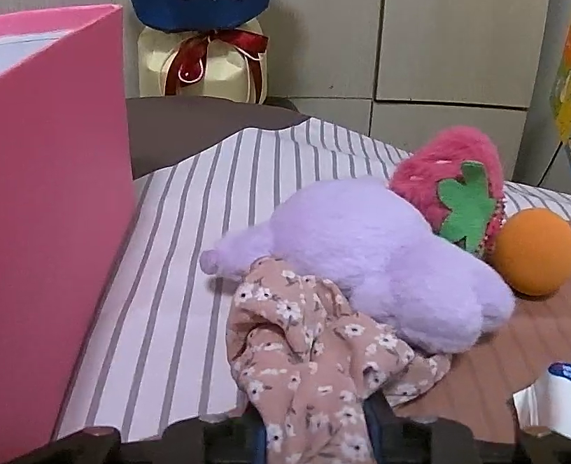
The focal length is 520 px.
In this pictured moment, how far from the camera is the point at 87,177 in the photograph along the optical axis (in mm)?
193

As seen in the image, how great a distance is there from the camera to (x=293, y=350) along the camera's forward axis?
0.134 metres

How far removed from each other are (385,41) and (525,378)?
0.843m

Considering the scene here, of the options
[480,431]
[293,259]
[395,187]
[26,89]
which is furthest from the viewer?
[395,187]

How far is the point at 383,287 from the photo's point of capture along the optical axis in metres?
0.180

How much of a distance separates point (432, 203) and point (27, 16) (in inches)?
8.47

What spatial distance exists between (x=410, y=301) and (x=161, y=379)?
0.092 metres

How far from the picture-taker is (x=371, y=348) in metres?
0.135

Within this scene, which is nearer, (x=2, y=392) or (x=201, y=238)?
(x=2, y=392)

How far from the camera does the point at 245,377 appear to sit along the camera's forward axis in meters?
0.126

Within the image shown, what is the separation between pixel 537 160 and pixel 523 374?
1.001 metres

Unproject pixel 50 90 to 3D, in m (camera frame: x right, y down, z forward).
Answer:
(-0.074, -0.046, 0.149)

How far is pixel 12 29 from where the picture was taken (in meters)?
0.220

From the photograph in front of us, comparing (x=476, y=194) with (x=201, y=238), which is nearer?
(x=476, y=194)

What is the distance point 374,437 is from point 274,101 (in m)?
0.835

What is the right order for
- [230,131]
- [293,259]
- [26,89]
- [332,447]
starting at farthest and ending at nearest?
[230,131], [293,259], [26,89], [332,447]

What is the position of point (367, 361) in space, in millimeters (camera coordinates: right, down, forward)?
(21, 33, 130)

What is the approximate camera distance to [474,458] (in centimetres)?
8.0

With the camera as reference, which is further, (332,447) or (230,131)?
(230,131)

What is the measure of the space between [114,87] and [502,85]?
94.2 cm

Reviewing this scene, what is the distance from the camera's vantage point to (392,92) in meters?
0.969

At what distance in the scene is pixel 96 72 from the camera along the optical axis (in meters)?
0.196

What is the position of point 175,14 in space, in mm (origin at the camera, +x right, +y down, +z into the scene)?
(-142, -280, 620)
